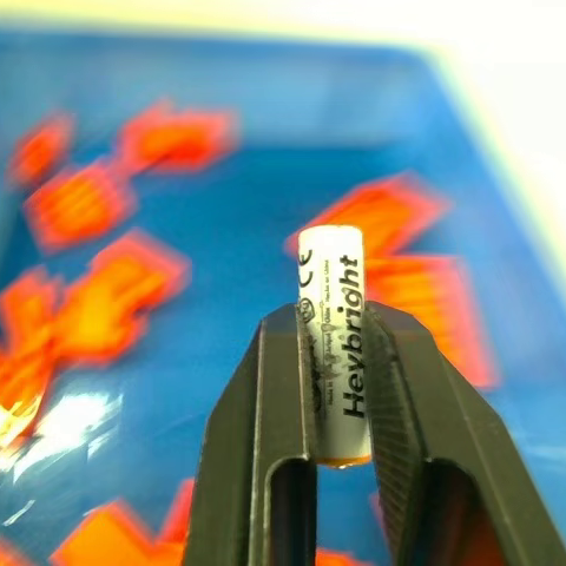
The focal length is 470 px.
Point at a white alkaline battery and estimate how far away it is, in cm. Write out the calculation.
Location: (331, 250)
Opposite edges: (329, 225), (337, 464)
Size in pixels = √((337 - 329)² + (464 - 225)²) = 239 px
Physical size ≈ 4.7 cm
Distance = focal length × physical size / size in pixels = 470 × 4.7 / 239 = 9.2 cm
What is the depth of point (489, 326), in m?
0.182
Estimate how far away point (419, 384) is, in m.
0.065
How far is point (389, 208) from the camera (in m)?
0.233
